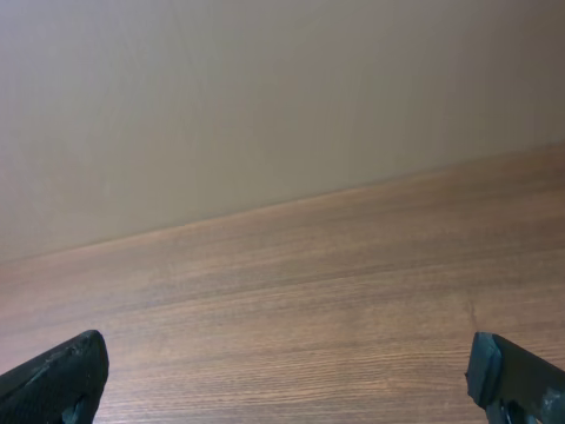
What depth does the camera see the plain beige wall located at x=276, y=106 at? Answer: about 22.8 in
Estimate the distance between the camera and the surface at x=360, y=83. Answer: about 21.6 in
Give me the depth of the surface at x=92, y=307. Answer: about 20.7 in
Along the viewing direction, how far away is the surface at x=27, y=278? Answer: about 27.3 in
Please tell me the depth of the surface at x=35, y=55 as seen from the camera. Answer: about 23.3 in
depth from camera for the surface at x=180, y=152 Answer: about 25.0 in
